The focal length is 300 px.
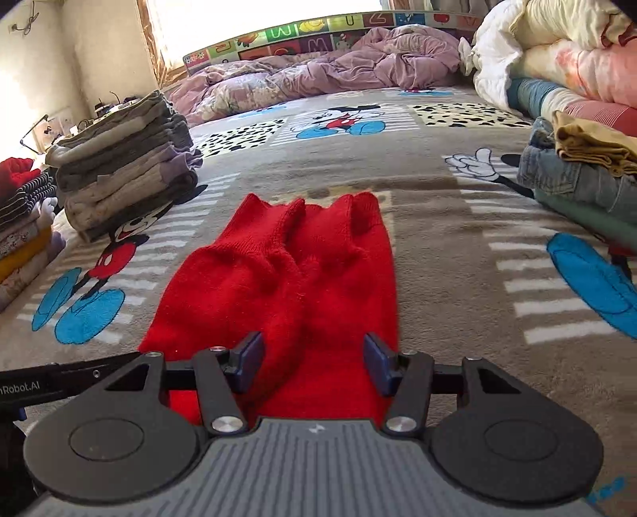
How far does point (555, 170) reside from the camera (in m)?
0.204

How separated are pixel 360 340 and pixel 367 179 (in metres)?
0.237

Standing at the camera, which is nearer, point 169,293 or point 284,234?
point 169,293

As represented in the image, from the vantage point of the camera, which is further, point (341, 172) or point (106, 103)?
point (106, 103)

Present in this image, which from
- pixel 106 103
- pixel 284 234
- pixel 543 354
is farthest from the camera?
pixel 106 103

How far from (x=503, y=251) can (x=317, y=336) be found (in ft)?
0.542

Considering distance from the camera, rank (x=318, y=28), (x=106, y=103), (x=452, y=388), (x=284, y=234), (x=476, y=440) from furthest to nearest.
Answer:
1. (x=106, y=103)
2. (x=318, y=28)
3. (x=284, y=234)
4. (x=452, y=388)
5. (x=476, y=440)

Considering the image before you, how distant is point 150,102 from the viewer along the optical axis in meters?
0.368

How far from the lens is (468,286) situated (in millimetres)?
189

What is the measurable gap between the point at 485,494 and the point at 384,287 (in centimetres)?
15.4

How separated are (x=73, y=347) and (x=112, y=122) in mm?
357

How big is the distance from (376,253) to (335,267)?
3.2cm

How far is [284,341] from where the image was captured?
6.16 inches

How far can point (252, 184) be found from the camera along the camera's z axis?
1.293ft

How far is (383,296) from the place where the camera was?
0.179 m

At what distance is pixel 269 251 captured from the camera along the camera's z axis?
0.697 feet

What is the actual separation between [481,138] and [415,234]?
0.328 metres

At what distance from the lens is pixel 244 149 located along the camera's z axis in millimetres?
584

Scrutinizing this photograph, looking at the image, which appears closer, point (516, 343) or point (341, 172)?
point (516, 343)

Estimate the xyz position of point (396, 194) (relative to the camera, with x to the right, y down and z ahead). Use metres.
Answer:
(0.089, -0.081, 0.306)

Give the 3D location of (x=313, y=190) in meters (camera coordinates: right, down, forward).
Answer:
(-0.001, -0.092, 0.341)

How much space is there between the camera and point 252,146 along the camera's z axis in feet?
1.920

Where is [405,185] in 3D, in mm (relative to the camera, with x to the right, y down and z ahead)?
(103, -94, 316)
